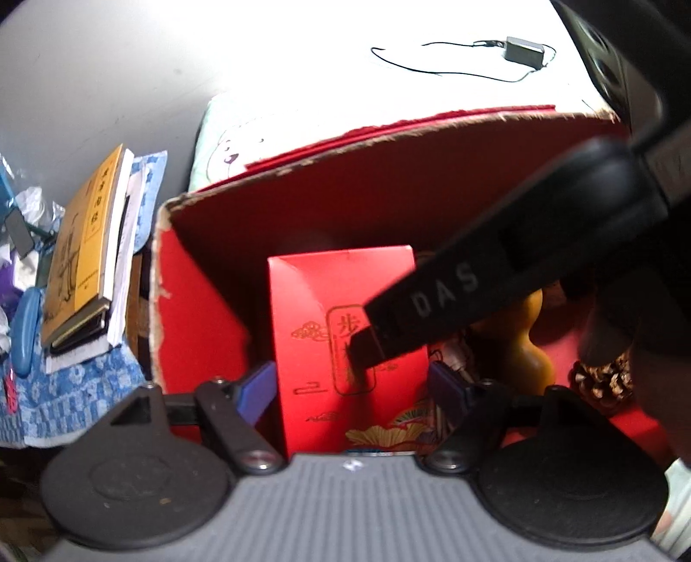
| the spot at <214, 106> range from camera | 41.7 centimetres |
| more distant: the spot at <208, 197> or the pine cone located at <605, 381> | The pine cone located at <605, 381> |
| the red carton located at <341, 344> depth value | 16.1 centimetres |
| the spot at <462, 454> depth from viewpoint | 6.0 centimetres |
| camera depth of the red cardboard box located at <194, 311> | 15.7 centimetres |
